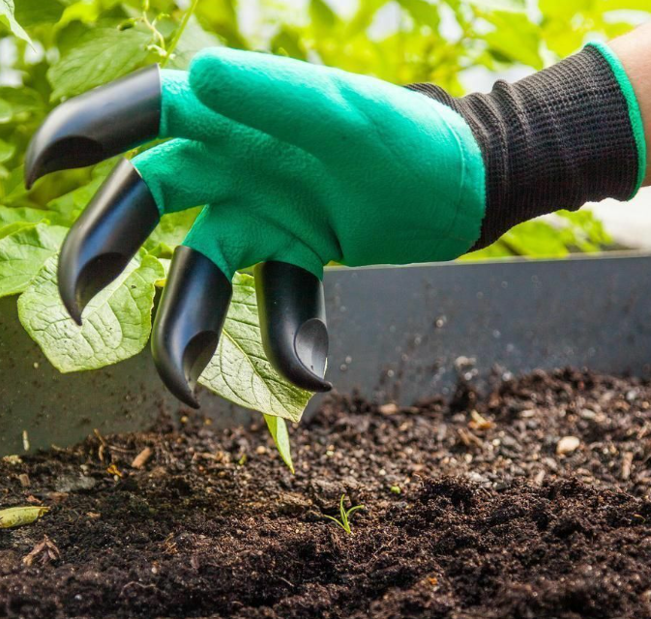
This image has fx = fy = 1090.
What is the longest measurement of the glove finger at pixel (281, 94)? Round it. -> about 7 cm
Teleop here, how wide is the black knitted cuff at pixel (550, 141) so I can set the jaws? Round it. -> about 6 cm
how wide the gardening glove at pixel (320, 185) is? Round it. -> about 13 cm
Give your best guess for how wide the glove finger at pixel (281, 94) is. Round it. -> about 3 cm
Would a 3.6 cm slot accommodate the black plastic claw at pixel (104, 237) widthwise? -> yep
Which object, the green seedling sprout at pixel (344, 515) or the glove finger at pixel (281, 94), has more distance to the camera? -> the green seedling sprout
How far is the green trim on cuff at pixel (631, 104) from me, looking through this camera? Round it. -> about 46 cm
